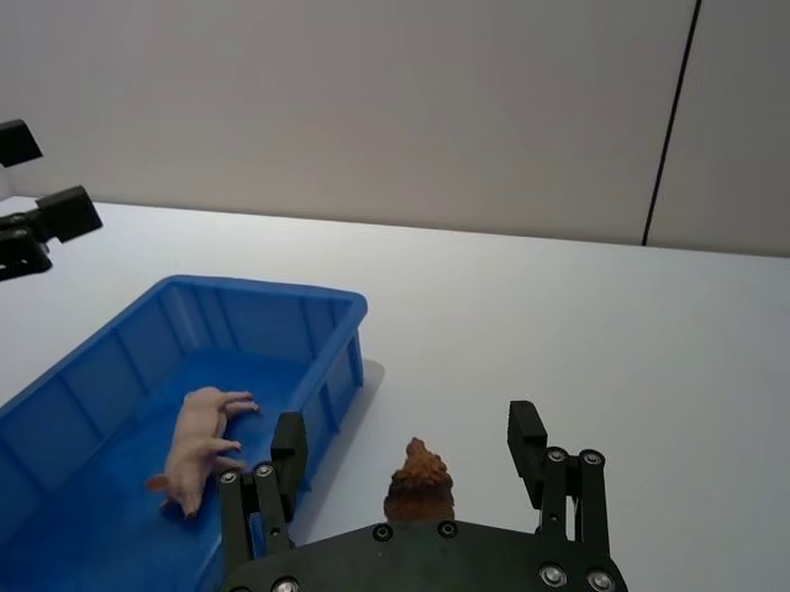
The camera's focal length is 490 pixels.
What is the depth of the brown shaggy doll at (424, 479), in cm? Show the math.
True size ~ 2.8 cm
Opposite edges: (392, 481), (451, 478)
Apparent size = sqrt((451 - 392)**2 + (481 - 478)**2) = 59 px
Depth = focal length * true size / apparent size = 490 * 2.8 / 59 = 23.3 cm
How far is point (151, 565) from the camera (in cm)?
26.7
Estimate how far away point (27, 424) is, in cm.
29.1
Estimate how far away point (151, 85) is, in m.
0.607
